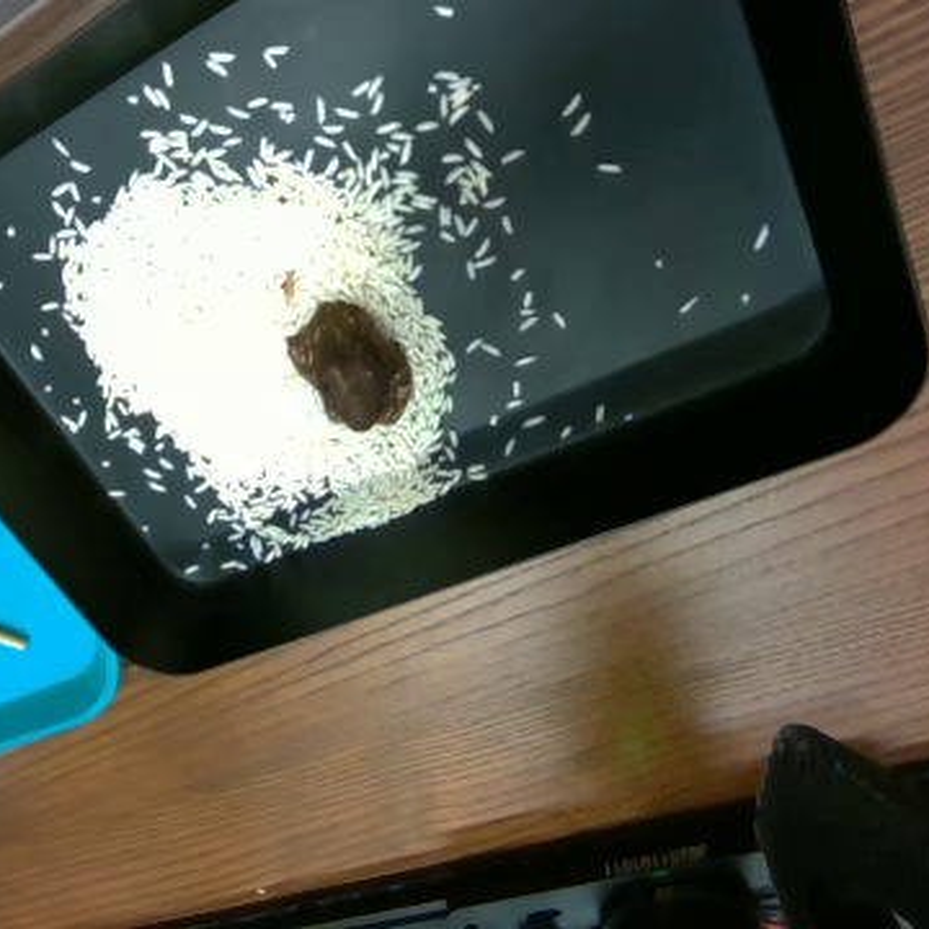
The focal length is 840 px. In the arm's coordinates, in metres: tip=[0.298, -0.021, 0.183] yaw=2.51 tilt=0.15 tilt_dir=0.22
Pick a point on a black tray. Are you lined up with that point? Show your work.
Black tray: at (762, 383)
Where the gripper would land: (422, 261)
Gap right in the image ≈ 0.106 m
Gap up in the image ≈ -0.034 m
Image right, in the arm's axes = (cos(yaw), sin(yaw)) = (cos(2.51), sin(2.51)) = (-0.807, 0.590)
Image up, in the arm's axes = (-sin(yaw), cos(yaw)) = (-0.590, -0.807)
Move = gap right · image right + gap up · image up = 0.106 · (-0.807, 0.590) + (-0.034) · (-0.590, -0.807) = (-0.065, 0.090) m
New position = tip + move = (0.298, -0.021) + (-0.065, 0.090) = (0.233, 0.069) m
Length of the move = √((-0.065)² + 0.090²) = 0.111 m
Lined up (within 0.02 m)? 0.111 ≥ 0.02, so no
